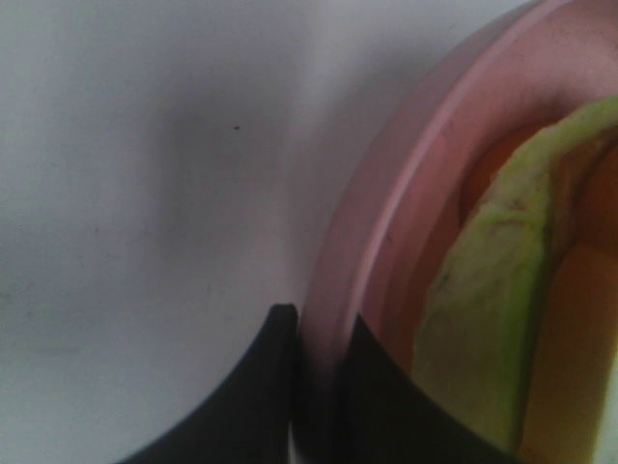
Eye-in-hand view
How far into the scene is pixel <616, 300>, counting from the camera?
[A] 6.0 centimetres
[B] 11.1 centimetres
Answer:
B
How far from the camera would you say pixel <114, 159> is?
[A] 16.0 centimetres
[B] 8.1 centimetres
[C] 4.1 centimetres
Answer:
A
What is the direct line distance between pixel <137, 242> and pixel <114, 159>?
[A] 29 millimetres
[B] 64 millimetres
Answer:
A
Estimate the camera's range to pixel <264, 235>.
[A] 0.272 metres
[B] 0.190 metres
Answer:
B
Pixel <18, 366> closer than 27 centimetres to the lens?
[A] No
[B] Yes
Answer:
B
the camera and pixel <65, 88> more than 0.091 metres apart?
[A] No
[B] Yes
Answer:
B
